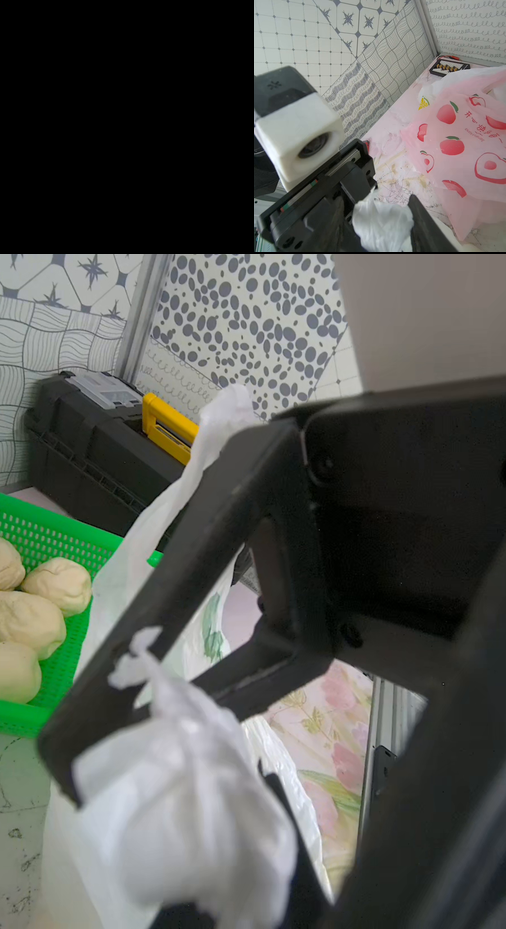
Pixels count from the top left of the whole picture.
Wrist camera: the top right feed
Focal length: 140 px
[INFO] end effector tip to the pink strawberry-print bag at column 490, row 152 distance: 32cm
